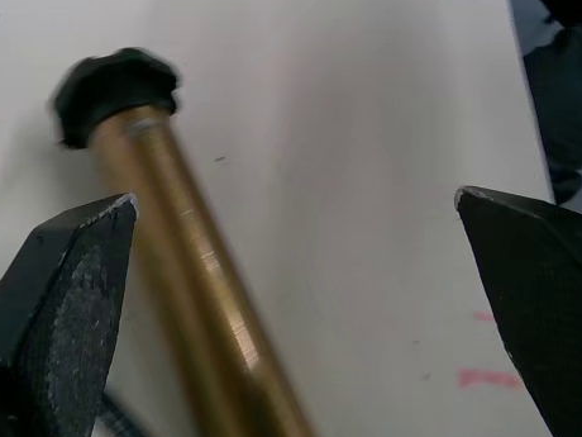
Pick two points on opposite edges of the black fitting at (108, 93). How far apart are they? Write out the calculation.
True size ≈ 4.0 cm
Edge pixels: (56, 113), (172, 69)
Size in pixels = sqrt((172 - 56)^2 + (113 - 69)^2) = 124 px
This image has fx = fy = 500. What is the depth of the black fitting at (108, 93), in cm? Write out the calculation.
Depth = focal length * true size / size in pixels = 500 * 4.0 / 124 = 16.1 cm
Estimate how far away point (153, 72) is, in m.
0.166
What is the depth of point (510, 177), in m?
0.204
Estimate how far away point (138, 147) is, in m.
0.158
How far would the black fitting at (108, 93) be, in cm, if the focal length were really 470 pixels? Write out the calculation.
Depth = focal length * true size / size in pixels = 470 * 4.0 / 124 = 15.2 cm
